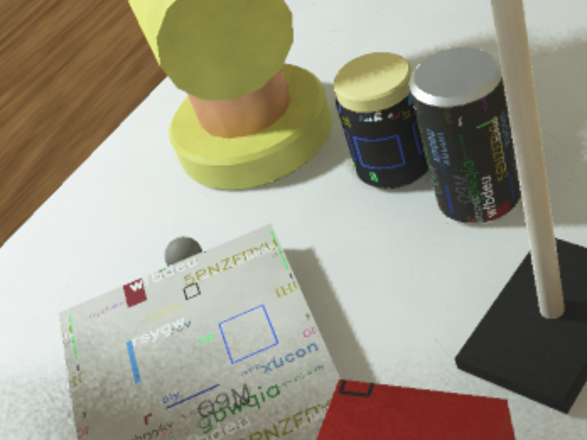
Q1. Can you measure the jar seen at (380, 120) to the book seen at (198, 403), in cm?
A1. 24.3 cm

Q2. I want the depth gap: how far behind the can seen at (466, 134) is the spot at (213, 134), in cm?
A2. 17.3 cm

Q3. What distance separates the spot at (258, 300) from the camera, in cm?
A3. 69.3 cm

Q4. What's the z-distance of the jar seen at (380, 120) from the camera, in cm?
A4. 72.3 cm

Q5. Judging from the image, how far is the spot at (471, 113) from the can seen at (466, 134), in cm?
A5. 1.7 cm

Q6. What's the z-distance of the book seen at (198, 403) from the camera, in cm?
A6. 64.3 cm

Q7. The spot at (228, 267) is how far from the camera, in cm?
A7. 72.7 cm

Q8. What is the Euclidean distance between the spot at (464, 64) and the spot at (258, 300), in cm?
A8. 22.0 cm

